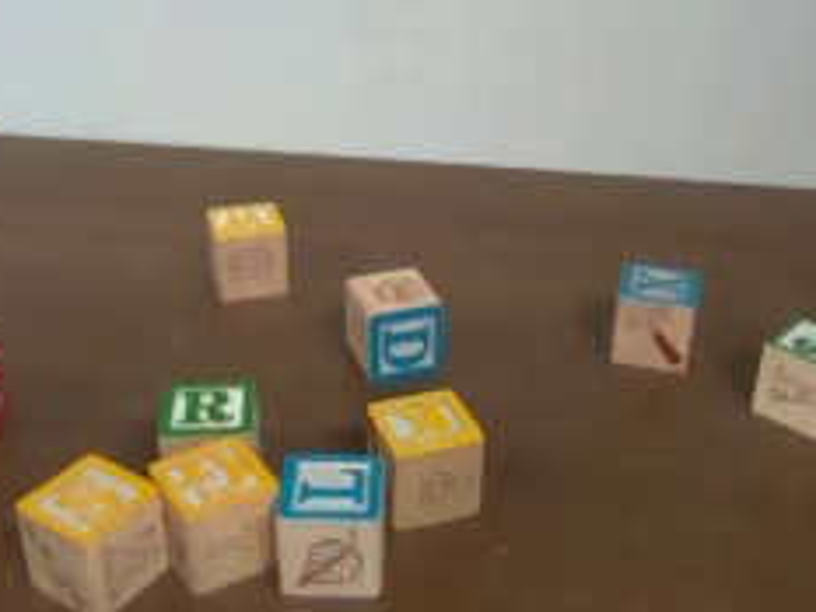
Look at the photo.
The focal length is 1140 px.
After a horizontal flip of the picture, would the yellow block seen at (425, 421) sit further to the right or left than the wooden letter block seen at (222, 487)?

Left.

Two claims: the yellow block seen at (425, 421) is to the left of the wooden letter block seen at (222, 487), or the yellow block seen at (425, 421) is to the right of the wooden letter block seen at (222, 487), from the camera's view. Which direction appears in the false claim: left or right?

Left.

